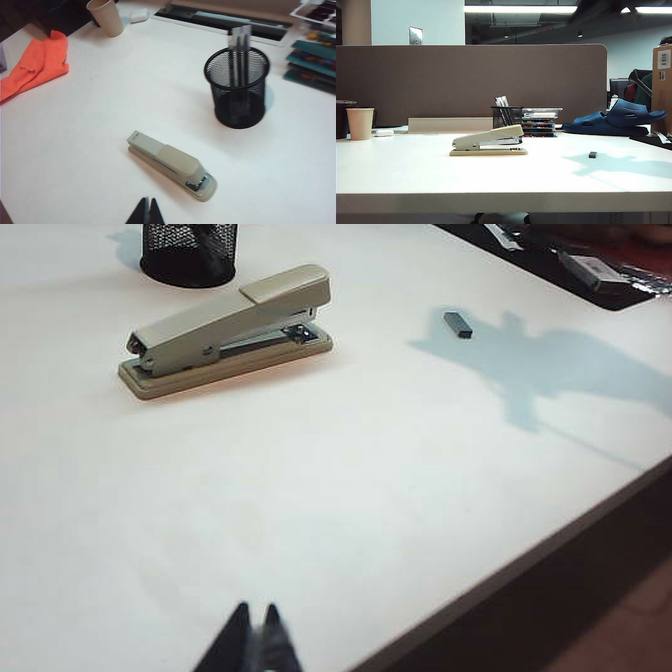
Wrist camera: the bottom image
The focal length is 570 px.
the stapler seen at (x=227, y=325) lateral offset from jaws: Left by 5 centimetres.
